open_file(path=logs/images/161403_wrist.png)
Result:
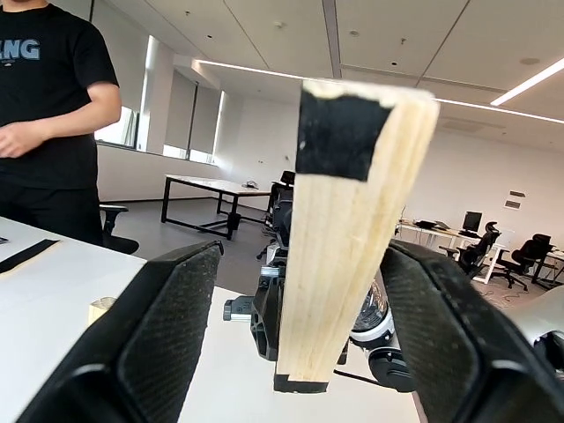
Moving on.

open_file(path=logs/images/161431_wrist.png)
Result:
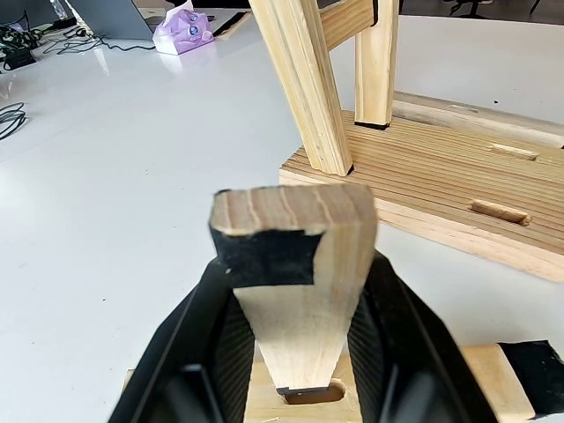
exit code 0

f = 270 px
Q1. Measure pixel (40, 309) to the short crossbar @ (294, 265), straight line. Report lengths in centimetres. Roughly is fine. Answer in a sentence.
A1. The short crossbar @ (294, 265) lies at a distance from pixel (40, 309) of about 25 cm.

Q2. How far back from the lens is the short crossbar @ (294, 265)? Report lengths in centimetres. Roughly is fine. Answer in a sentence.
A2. The range from the camera to the short crossbar @ (294, 265) is 6 cm.

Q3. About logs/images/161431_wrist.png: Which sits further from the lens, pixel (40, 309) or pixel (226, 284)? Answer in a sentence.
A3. Of the two, pixel (226, 284) and pixel (40, 309), the farther is pixel (40, 309).

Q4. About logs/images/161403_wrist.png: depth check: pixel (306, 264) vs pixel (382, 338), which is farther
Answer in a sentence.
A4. Of the pair pixel (306, 264) and pixel (382, 338), the one farther out is pixel (382, 338).

